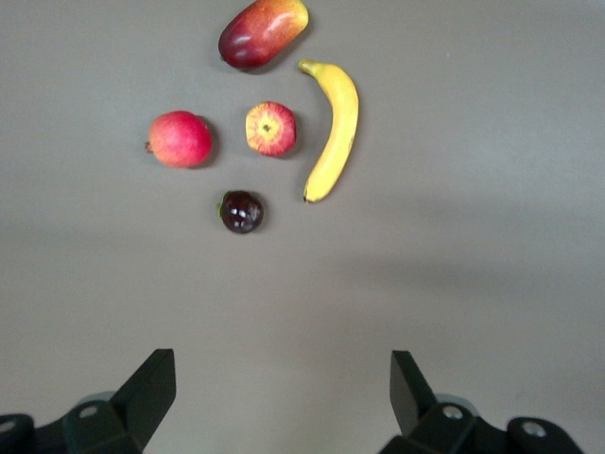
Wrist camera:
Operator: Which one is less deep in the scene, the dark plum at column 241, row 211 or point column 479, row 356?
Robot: dark plum at column 241, row 211
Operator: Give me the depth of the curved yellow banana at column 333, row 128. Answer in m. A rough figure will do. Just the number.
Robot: 0.48
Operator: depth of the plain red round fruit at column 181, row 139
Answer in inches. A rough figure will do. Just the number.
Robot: 18
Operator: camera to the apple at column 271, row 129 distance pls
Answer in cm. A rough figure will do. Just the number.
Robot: 46
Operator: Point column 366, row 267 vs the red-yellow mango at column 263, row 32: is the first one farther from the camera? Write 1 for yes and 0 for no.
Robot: 1
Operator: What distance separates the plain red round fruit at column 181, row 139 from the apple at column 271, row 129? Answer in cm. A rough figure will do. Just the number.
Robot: 12
